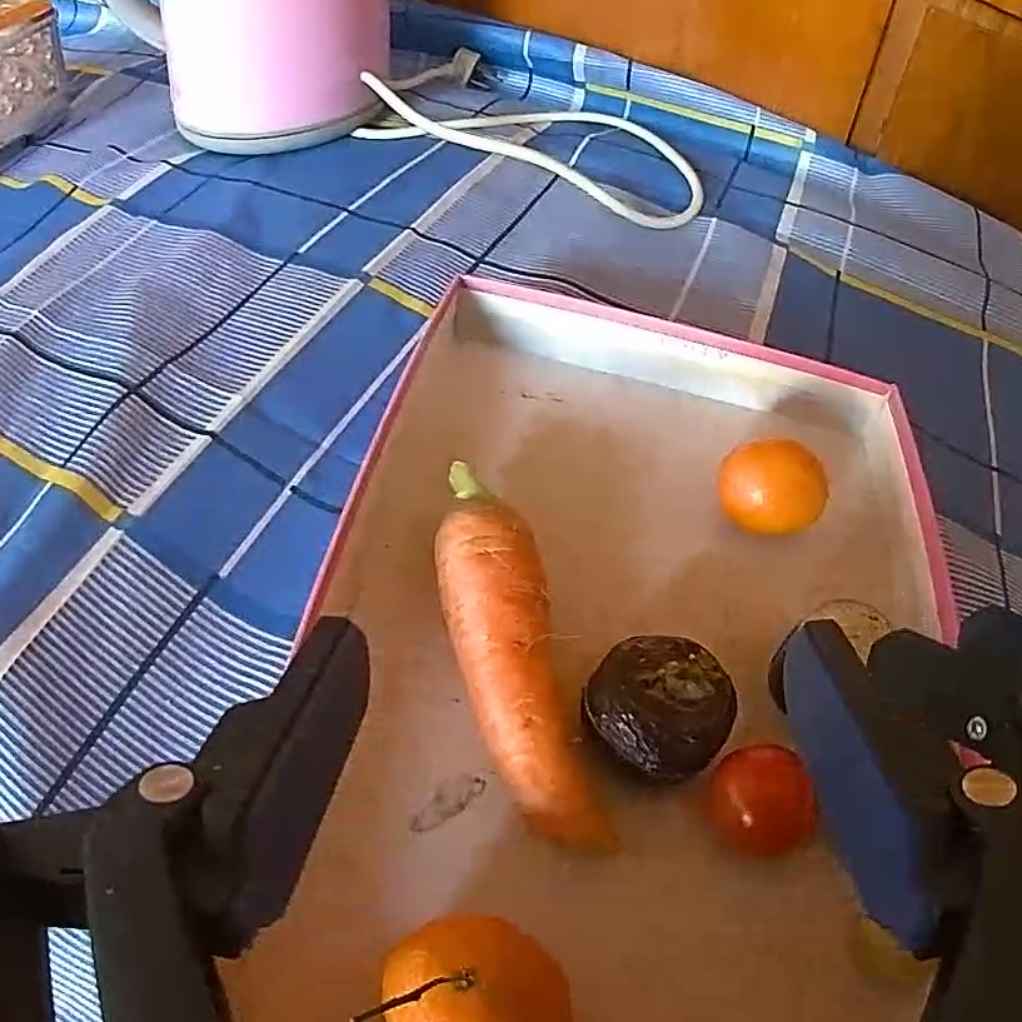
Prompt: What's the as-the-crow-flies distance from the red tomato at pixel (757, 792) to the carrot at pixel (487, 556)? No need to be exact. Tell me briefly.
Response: Approximately 9cm.

